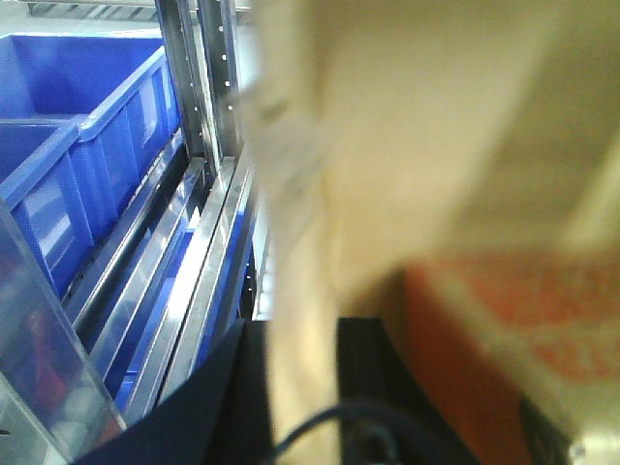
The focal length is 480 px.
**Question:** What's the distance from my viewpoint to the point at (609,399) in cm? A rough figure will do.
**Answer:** 11

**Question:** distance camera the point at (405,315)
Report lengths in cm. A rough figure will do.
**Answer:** 19

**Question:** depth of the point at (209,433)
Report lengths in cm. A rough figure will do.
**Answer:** 7

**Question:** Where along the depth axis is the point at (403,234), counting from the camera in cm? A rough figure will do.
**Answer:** 19

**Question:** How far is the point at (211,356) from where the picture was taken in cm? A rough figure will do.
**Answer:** 10

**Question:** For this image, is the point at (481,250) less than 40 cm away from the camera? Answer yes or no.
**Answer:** Yes.

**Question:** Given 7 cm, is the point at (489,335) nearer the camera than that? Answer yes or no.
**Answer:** No.

